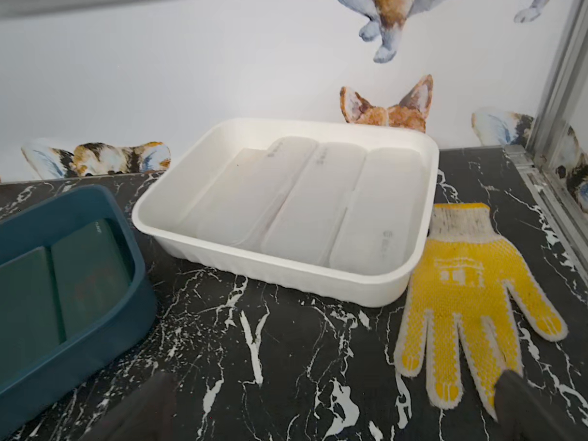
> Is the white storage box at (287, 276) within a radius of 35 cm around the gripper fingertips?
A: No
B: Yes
B
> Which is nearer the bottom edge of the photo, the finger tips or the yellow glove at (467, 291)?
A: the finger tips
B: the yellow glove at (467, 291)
A
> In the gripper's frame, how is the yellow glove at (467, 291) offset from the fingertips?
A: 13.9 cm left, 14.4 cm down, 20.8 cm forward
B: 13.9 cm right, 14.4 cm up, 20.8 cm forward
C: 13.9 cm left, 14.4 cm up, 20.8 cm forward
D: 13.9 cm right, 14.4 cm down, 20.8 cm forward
D
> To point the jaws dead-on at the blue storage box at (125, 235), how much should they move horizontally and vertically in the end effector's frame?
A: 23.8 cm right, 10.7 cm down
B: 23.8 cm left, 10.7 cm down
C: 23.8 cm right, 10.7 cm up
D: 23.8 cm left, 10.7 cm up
B
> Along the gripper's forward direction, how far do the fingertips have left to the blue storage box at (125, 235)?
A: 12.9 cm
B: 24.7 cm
B
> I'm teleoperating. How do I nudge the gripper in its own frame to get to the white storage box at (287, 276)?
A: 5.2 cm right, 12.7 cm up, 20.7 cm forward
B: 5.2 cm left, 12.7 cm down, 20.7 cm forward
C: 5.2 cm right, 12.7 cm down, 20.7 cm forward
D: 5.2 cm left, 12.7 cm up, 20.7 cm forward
B
